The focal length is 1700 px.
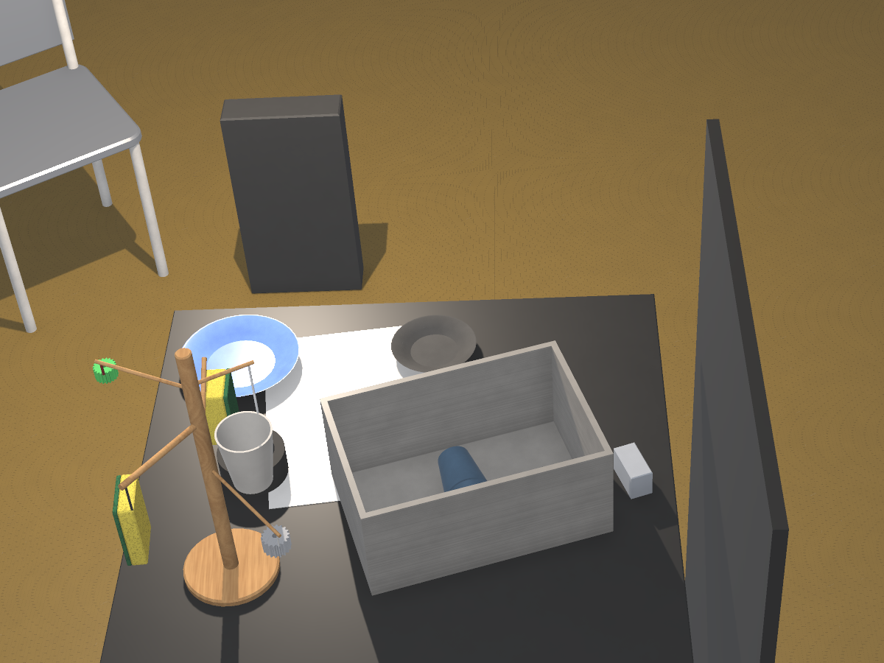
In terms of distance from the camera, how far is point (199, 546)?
259.7 centimetres

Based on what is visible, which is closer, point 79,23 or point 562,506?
point 562,506

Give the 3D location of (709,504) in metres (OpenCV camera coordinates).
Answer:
(0.460, 0.297, 2.917)

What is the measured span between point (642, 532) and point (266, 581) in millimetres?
573

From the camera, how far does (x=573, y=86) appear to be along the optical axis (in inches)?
200.59

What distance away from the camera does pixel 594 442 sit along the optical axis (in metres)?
2.53

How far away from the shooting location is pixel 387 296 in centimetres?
443.3

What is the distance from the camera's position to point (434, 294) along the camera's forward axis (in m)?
4.43

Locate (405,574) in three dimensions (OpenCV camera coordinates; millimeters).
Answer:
(-54, 359, 2511)

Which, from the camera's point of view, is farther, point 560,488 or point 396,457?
point 396,457

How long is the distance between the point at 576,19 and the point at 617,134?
63.6 cm

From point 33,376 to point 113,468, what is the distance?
42.2 centimetres

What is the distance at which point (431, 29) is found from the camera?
17.670ft

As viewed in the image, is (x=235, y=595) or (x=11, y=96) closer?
(x=235, y=595)

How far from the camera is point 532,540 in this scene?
8.343ft

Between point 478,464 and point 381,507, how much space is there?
0.17 meters

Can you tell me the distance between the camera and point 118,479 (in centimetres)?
234.2
